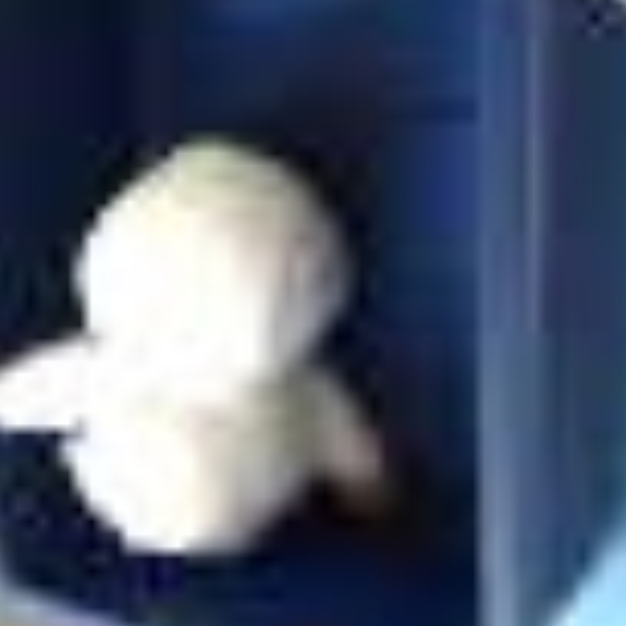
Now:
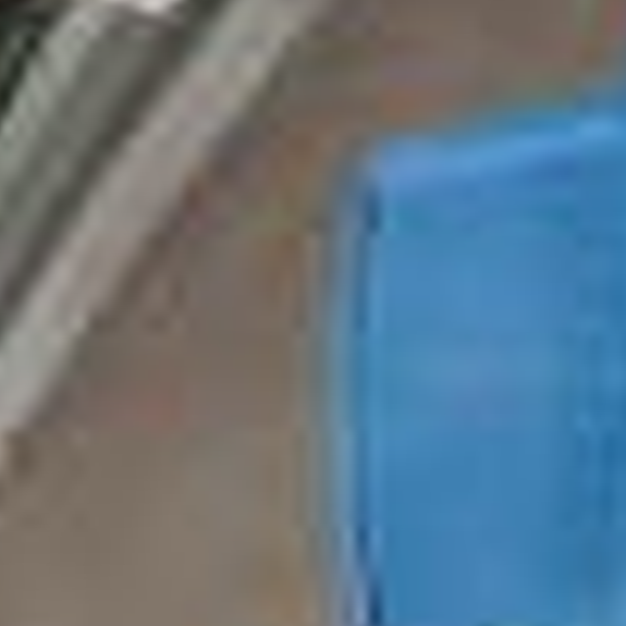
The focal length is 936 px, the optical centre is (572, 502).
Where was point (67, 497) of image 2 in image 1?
out of view
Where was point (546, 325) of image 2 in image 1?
hidden
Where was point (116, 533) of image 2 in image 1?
out of view
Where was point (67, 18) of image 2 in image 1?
out of view
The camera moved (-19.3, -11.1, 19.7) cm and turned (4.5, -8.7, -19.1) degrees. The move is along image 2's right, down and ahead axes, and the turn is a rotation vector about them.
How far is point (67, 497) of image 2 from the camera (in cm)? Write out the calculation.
In image 1: out of view, so can't triangulate
Depth ≈ 213.3 cm
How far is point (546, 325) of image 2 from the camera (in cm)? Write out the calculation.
In image 1: hidden, so can't triangulate
Depth ≈ 70.7 cm
